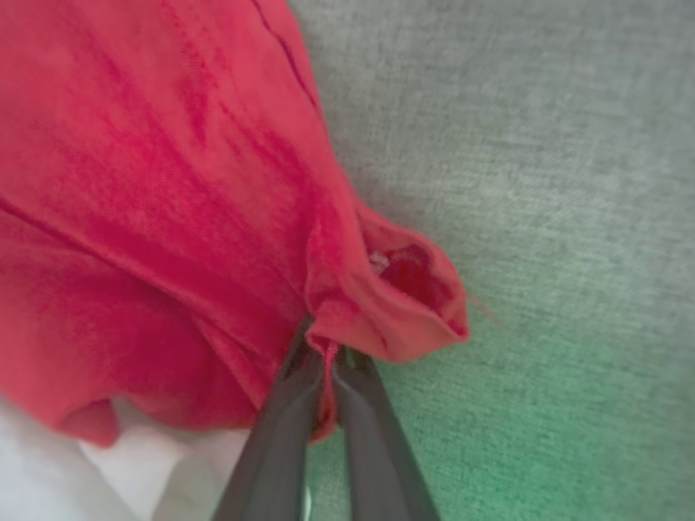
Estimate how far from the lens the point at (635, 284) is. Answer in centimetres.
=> 8.0 centimetres from the camera.
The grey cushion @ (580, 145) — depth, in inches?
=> Roughly 3.1 inches from the viewpoint.
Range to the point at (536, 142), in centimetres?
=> Depth: 8.0 centimetres.
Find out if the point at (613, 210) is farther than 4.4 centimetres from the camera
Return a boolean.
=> True
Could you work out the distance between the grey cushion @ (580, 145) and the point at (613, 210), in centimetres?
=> Roughly 1.5 centimetres.
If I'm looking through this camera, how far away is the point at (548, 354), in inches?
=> It's roughly 3.4 inches from the lens.
